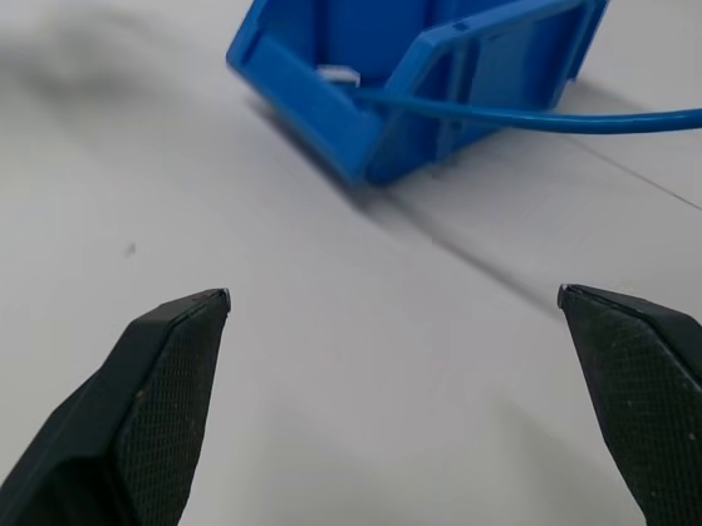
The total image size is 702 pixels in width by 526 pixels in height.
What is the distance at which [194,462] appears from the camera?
8.0 cm

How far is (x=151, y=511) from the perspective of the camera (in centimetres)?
6.4

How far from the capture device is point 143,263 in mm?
218

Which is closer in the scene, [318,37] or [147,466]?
[147,466]

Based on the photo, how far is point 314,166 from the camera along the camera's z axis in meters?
0.265

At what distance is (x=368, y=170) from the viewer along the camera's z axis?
0.239 meters

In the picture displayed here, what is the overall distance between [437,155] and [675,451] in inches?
7.88

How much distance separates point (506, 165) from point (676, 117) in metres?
0.128

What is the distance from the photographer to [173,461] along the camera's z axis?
2.81 inches

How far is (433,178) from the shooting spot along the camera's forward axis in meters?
0.258

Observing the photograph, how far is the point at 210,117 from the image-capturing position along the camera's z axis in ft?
0.965

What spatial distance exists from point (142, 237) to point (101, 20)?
247 millimetres

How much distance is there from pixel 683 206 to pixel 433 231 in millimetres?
131

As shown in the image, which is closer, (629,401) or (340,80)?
(629,401)

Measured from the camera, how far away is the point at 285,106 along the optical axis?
24.6cm

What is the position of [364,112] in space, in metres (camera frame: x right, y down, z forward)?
(0.006, -0.066, 0.216)

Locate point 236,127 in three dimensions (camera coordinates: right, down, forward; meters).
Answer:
(-0.066, -0.079, 0.289)

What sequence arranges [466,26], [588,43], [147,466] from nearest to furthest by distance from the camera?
1. [147,466]
2. [466,26]
3. [588,43]

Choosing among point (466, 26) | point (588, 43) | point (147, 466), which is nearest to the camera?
point (147, 466)

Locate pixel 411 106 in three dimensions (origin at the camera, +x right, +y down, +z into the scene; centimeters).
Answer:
(2.5, -6.4, 20.2)
